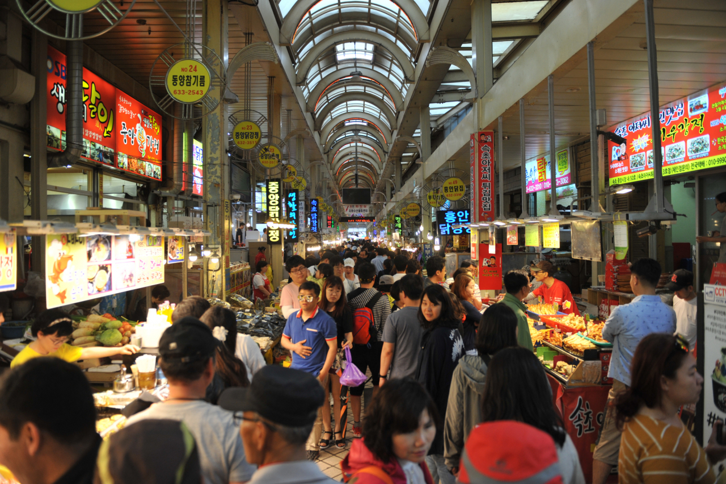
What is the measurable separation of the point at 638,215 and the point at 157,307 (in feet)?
19.9

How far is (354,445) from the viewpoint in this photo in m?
1.74

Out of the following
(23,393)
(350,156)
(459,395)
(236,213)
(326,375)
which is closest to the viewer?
(23,393)

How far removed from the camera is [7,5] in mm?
5324

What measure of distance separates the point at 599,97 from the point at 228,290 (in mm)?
6835

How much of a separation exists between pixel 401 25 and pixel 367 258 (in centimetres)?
765

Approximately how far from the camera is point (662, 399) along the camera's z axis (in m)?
1.92

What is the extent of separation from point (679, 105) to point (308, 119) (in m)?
13.3

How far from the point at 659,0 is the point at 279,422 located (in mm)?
4787

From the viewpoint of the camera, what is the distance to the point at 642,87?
6340mm

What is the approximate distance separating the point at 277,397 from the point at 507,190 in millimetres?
16635

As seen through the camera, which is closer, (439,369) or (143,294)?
(439,369)

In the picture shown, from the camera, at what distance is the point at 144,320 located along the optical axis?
6758 mm

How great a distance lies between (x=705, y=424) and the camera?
8.14 ft

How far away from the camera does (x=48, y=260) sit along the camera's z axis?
320cm

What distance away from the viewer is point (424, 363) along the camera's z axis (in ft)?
10.3

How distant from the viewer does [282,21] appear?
1086 cm

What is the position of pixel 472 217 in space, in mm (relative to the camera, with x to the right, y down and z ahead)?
(2472, -559, 9781)

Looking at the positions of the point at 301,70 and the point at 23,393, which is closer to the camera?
the point at 23,393

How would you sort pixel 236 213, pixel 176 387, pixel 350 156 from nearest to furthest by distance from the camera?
1. pixel 176 387
2. pixel 236 213
3. pixel 350 156

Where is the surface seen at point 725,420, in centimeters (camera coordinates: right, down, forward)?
(193, 95, 230)

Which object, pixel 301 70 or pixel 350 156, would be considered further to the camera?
pixel 350 156

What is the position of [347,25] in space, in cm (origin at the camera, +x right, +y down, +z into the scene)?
(-53, -731, 1459)
